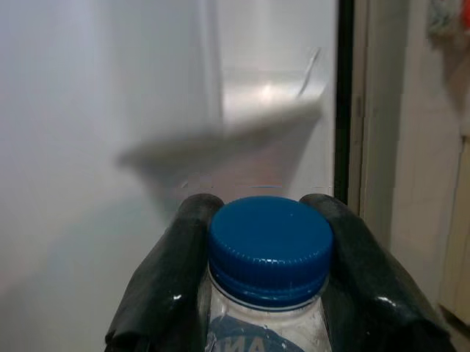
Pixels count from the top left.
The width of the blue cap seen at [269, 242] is 2.6cm.
